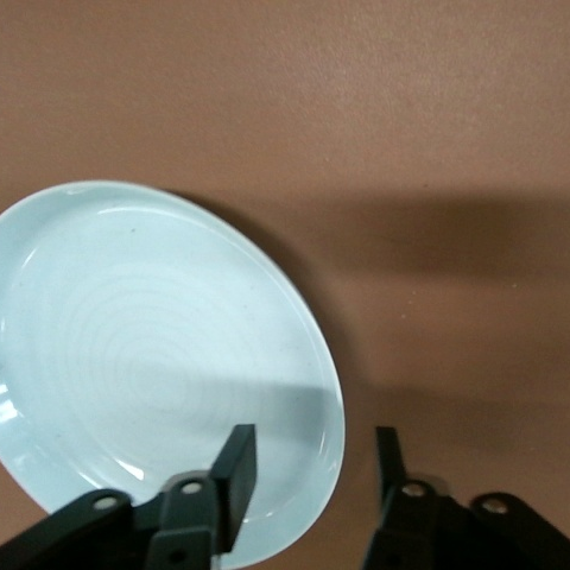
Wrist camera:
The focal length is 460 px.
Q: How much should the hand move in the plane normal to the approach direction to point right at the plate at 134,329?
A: left 84 mm; up 36 mm
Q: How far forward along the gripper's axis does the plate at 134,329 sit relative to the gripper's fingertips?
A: 46 mm
